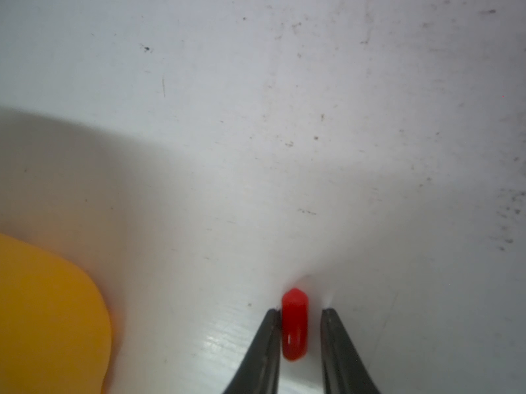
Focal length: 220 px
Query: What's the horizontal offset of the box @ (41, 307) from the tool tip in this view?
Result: left by 0.103 meters
